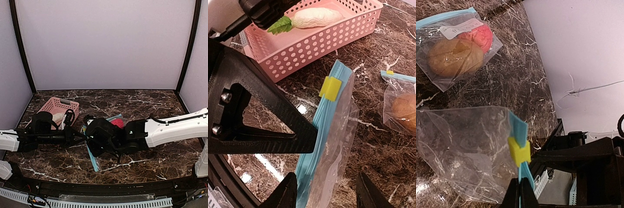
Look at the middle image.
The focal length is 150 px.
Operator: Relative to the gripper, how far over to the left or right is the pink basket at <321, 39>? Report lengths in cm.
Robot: Roughly 1 centimeter to the left for the pink basket at <321, 39>.
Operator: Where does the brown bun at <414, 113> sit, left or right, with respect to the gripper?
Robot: Right, judging by the image.
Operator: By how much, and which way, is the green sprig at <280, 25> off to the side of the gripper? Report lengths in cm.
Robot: I'd say 12 centimeters to the left.
